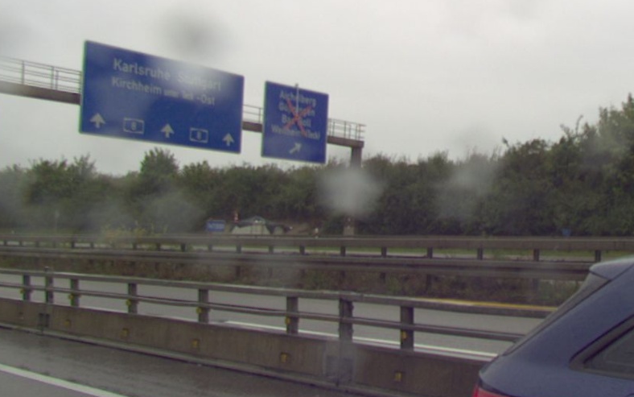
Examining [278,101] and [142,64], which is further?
[278,101]

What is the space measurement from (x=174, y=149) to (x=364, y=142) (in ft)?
47.8

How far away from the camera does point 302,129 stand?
159 feet

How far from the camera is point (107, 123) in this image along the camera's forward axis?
4020 cm

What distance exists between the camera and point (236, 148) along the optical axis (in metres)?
45.3

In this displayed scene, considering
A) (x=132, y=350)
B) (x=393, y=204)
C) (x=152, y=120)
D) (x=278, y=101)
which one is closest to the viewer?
(x=132, y=350)

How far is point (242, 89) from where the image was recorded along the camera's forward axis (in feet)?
149

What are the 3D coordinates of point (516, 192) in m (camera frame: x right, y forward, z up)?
(11.22, 43.99, 0.37)

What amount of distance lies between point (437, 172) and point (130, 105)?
2082 centimetres

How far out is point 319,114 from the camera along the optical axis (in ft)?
162

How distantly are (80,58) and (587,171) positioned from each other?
26882mm

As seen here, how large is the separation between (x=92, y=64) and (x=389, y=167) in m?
22.5

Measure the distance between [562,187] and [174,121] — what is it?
70.9ft

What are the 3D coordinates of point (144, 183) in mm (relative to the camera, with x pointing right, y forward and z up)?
(-15040, 74185, 1274)

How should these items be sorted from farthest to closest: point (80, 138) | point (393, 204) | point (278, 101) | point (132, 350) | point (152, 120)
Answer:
point (393, 204) > point (278, 101) > point (152, 120) > point (80, 138) > point (132, 350)

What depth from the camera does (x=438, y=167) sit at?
53.0 meters

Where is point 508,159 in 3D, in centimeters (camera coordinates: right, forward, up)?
(1146, 4712, 227)

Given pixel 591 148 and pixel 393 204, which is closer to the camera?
pixel 591 148

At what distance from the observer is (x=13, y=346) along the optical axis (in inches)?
475

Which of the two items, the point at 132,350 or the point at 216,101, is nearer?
the point at 132,350

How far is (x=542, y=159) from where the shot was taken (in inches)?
1852

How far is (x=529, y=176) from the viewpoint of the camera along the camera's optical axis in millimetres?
46686

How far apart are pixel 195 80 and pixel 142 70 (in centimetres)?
309
